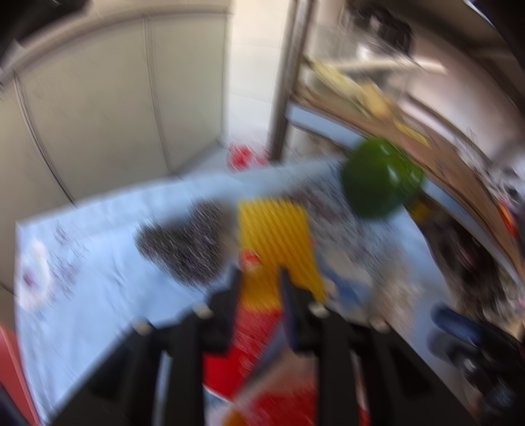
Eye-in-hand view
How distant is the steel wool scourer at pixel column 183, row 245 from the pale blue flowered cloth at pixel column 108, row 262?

Roughly 87mm.

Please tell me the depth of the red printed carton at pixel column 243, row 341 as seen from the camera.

Roughly 110mm.

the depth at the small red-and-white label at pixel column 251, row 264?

Roughly 124mm.

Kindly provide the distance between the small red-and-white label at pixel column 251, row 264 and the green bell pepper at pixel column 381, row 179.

Roughly 139mm.

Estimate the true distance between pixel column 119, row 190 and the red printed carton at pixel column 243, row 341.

Roughly 683mm.

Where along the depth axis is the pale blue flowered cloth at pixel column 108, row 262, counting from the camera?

Roughly 142mm.

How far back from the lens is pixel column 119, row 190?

Roughly 567mm.

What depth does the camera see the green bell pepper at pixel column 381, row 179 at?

Roughly 161mm.

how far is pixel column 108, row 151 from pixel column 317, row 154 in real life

Roughly 605mm.

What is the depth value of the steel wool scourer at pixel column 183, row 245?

Roughly 133mm.

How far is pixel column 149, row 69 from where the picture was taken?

Roughly 410mm.

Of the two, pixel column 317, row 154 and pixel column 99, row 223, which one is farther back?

Pixel column 317, row 154.

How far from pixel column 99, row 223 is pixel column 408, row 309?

Roughly 288mm.

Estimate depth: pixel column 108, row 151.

Roughly 454mm.

